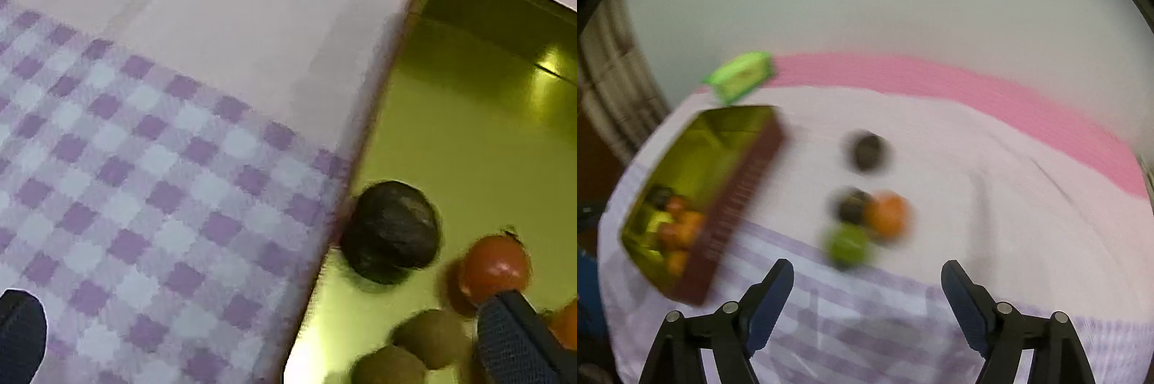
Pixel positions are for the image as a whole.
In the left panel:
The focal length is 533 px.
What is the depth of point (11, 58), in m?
0.25
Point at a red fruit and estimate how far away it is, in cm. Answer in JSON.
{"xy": [496, 269], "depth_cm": 19.1}
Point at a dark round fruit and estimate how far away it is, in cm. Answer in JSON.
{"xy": [391, 230], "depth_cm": 19.1}
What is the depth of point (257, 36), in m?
0.27
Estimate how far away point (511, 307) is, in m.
0.09
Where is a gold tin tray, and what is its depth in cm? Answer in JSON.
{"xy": [567, 91], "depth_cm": 27.7}
